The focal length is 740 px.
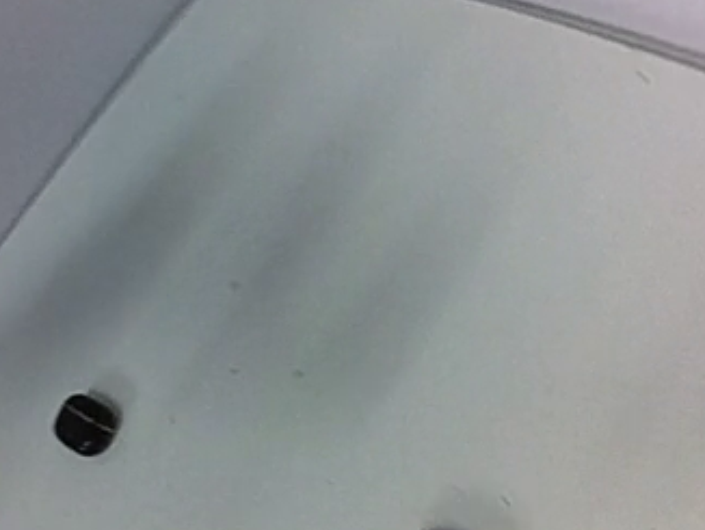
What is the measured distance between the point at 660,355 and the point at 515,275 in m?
0.114

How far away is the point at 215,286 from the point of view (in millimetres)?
591

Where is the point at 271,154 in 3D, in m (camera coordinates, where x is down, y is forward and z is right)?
(-0.095, 0.631, -0.069)

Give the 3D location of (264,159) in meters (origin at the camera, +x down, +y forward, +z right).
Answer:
(-0.091, 0.632, -0.075)

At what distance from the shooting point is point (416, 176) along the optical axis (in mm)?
563

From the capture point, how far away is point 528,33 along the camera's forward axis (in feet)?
1.908

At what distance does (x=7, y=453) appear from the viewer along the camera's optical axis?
0.596 meters

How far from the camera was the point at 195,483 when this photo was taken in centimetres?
51.9

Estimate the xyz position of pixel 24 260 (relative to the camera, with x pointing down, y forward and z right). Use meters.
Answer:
(-0.003, 0.697, -0.328)

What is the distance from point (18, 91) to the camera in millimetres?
671

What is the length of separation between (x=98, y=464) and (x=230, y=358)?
14.1 centimetres

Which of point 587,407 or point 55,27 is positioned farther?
point 55,27

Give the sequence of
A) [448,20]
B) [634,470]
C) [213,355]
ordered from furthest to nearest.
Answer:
[448,20], [213,355], [634,470]

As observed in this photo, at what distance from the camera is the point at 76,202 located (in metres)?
0.703

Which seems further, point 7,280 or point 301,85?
point 7,280

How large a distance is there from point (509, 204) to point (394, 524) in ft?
0.768

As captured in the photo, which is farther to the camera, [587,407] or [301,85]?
[301,85]

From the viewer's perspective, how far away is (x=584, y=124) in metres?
0.527

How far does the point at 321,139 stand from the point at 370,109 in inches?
1.92

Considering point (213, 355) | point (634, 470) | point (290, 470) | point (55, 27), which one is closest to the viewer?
point (634, 470)

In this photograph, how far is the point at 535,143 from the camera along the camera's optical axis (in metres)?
0.537

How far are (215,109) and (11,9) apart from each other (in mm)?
223

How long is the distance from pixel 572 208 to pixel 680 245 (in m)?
0.081
